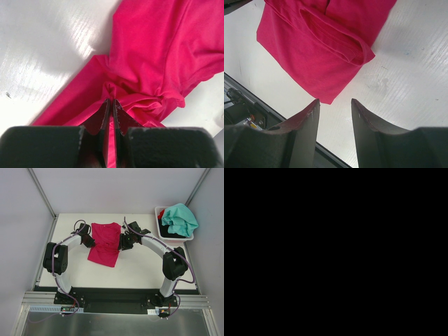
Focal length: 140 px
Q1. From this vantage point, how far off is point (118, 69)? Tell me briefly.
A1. From the lens, point (118, 69) is about 0.158 metres away.

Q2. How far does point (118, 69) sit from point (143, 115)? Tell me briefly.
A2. The straight-line distance between point (143, 115) and point (118, 69) is 0.098 metres.

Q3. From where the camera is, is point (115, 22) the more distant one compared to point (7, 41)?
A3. Yes

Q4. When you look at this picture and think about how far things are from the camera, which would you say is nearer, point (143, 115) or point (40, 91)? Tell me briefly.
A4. Checking point (143, 115) against point (40, 91), the one with less depth is point (40, 91).

